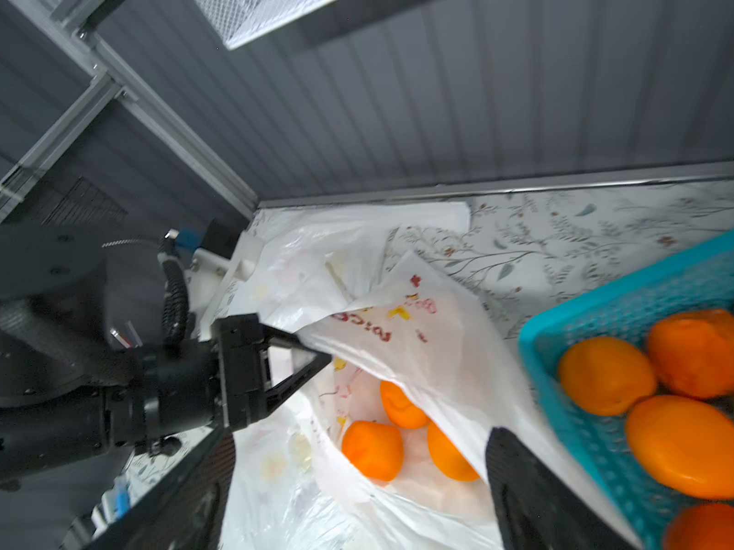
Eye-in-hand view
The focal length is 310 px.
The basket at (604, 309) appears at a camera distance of 29.1 cm.
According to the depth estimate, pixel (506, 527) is 8.5 cm from the camera.
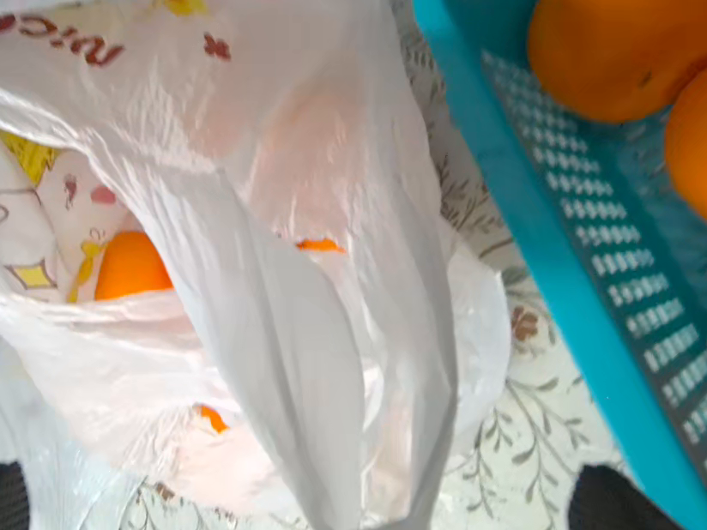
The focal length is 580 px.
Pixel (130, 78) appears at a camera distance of 21.5 cm.
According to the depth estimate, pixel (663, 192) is 27.3 cm from the camera.
